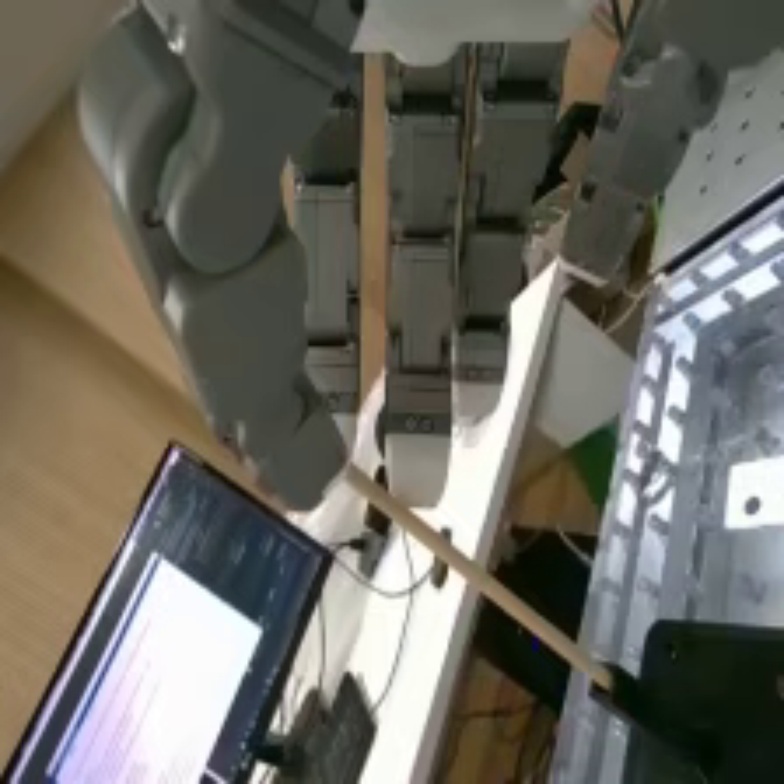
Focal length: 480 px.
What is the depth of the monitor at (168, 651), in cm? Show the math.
Actual size ≈ 32.1 cm
Endpoints: (89, 611), (274, 705)
Apparent size = √((274 - 89)² + (705 - 611)²) = 208 px
Distance = focal length · actual size / apparent size = 480 · 32.1 / 208 = 74.1 cm
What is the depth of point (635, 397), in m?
0.297
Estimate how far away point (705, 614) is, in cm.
20.1
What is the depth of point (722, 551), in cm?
20.6
